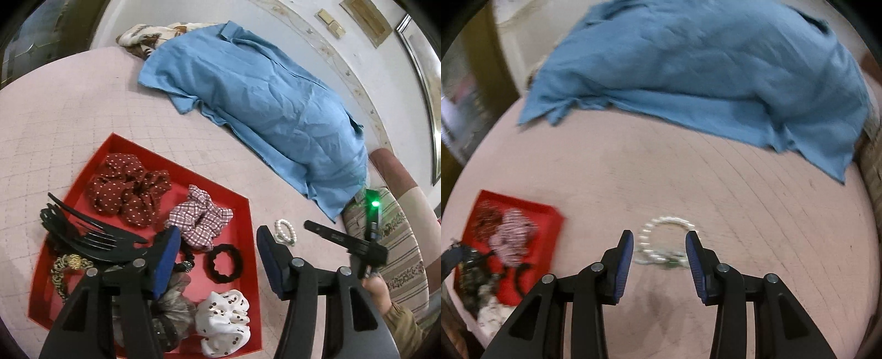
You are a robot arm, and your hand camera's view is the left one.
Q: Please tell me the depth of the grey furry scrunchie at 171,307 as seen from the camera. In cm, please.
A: 11.6 cm.
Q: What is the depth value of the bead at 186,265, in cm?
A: 16.2 cm.
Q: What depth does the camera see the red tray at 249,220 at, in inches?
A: 10.0 in.
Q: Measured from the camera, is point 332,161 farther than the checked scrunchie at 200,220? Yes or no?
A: Yes.
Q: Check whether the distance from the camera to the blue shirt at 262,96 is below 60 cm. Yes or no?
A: Yes.
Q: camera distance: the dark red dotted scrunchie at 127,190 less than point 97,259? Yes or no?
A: No.
